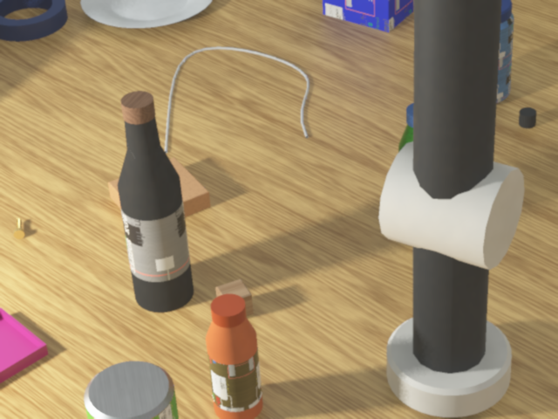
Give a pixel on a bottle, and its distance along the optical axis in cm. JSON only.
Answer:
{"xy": [234, 360], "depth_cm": 117.3}

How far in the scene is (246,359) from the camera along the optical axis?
1.178 meters

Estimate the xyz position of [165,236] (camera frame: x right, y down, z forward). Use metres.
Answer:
(-0.109, 0.026, 1.293)

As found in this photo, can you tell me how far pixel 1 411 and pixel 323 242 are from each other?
1.249 feet

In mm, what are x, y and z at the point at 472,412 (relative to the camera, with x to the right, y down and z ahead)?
(172, 180, 1204)

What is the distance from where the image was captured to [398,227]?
1.121 m

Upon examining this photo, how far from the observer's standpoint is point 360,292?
1.354 m

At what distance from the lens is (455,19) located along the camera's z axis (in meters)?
0.995

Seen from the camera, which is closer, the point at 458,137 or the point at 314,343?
the point at 458,137

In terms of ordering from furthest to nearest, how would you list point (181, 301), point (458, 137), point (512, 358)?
point (181, 301) > point (512, 358) > point (458, 137)

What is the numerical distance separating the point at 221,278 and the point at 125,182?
0.567 feet

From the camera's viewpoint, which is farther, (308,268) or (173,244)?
(308,268)

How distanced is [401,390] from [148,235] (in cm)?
28.1

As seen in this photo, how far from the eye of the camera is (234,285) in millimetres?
1333

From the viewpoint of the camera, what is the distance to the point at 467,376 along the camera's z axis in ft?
3.939

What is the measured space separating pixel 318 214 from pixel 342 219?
0.090ft

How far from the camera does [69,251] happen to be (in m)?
1.435

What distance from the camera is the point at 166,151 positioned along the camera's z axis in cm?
157.7
